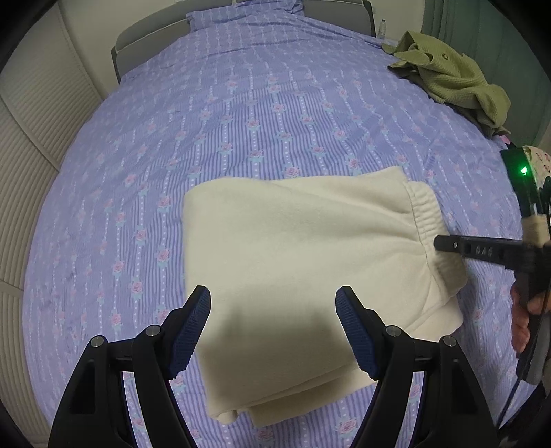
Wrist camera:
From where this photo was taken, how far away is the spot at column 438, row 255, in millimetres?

185

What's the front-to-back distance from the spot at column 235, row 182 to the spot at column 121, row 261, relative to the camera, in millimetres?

49

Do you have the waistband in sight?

yes

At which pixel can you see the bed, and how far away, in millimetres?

column 241, row 114, 371 millimeters

